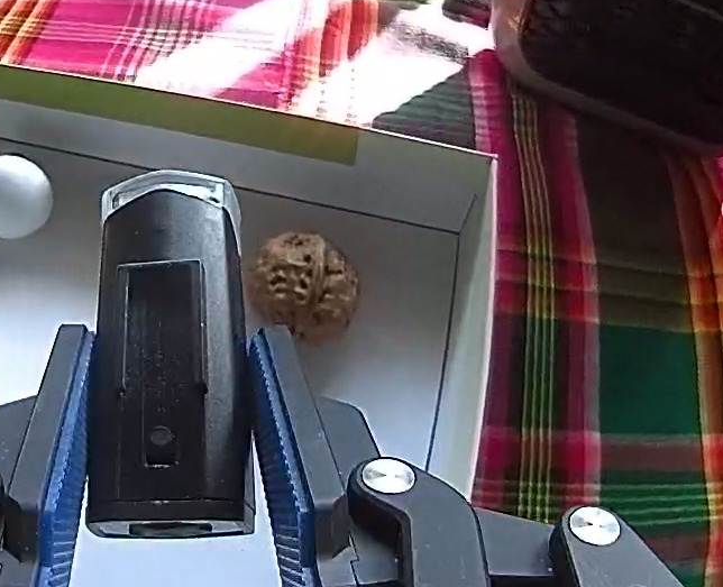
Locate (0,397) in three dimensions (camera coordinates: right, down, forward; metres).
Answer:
(-0.091, 0.030, 0.161)

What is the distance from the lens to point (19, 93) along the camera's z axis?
7.11 inches

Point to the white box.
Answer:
[464,294]

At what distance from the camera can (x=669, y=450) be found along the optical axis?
0.605 ft

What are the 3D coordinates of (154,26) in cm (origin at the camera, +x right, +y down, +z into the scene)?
(-7.7, -10.1, 24.0)

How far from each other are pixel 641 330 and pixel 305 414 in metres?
0.142

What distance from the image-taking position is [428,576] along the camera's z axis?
0.072m

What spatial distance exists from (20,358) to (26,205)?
42mm

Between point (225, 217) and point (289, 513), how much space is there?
6.2cm

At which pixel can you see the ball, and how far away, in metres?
(7, 193), 0.168 metres

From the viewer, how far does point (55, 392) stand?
3.66 inches

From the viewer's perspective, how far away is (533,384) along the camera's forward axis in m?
0.190

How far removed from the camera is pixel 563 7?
204mm

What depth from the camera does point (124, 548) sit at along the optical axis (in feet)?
0.489

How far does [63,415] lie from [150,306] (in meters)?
0.027

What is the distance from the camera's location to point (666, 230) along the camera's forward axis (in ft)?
0.732

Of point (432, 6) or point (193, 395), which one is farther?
point (432, 6)

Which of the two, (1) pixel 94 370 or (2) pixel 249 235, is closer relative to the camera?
(1) pixel 94 370

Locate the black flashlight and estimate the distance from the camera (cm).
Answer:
(166, 351), 10.7 cm

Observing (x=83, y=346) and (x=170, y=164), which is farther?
(x=170, y=164)
